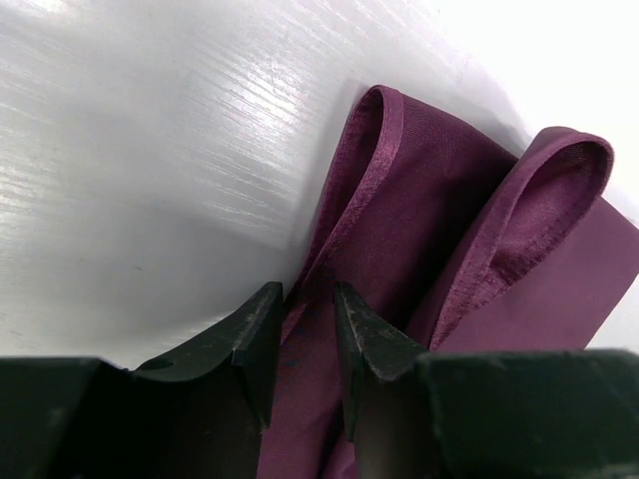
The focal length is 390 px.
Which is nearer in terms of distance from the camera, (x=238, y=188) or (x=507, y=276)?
(x=238, y=188)

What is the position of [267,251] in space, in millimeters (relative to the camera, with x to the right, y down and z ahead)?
(-20, 2, 142)

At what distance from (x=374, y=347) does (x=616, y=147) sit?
218mm

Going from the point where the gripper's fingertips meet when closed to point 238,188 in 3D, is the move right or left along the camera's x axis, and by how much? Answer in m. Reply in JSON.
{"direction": "left", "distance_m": 0.022}

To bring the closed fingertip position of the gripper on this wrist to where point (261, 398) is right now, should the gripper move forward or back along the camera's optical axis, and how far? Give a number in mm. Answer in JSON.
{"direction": "back", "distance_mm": 47}

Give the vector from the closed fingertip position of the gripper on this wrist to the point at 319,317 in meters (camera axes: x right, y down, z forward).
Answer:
(0.005, 0.013, 0.010)

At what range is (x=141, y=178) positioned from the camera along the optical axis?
113 millimetres

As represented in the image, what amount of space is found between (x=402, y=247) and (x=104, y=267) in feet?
0.365

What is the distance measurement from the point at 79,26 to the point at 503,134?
16.0 centimetres

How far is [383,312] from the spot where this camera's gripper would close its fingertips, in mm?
45

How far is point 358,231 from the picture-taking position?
0.149 m

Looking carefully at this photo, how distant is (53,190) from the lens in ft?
0.342

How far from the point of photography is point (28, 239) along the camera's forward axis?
10.6 centimetres

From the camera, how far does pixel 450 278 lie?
16.9 centimetres

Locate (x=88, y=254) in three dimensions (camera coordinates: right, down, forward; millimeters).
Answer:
(-69, 3, 115)

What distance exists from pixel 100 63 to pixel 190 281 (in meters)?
0.069

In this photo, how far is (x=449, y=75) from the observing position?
0.146 m

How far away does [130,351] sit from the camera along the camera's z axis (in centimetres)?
13.4

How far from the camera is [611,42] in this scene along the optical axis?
179 millimetres

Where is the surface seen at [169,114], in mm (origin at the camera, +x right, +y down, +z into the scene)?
(-43, -37, 109)

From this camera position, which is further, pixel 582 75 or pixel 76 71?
pixel 582 75

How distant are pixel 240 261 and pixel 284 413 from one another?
0.263ft

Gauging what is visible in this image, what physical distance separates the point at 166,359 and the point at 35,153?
0.067 meters

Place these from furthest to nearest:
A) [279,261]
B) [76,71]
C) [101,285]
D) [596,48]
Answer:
[596,48] → [279,261] → [101,285] → [76,71]

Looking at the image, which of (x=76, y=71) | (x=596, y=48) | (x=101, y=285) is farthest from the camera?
(x=596, y=48)

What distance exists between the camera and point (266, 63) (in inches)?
4.55

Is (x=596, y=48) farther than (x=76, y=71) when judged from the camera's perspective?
Yes
